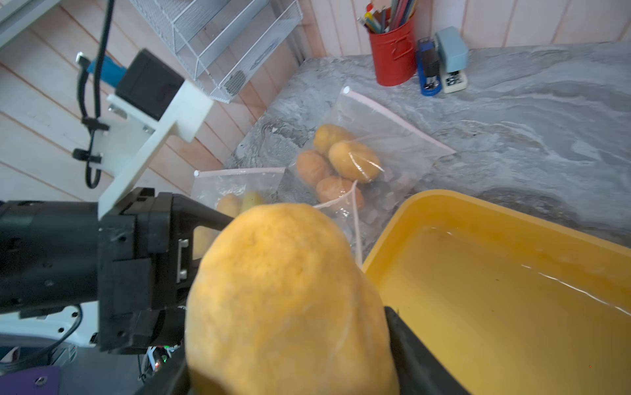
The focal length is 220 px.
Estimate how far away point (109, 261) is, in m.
0.124
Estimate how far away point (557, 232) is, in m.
0.225
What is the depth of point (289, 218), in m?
0.073
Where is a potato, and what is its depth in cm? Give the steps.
Pixel: (353, 159)
Endpoints: (329, 151), (381, 170)
Size in the image = √((381 - 329)² + (170 - 151)²) = 55 px
Real size ≈ 9.5 cm
Depth = focal length · real size / size in the image = 220 · 9.5 / 55 = 38.0 cm
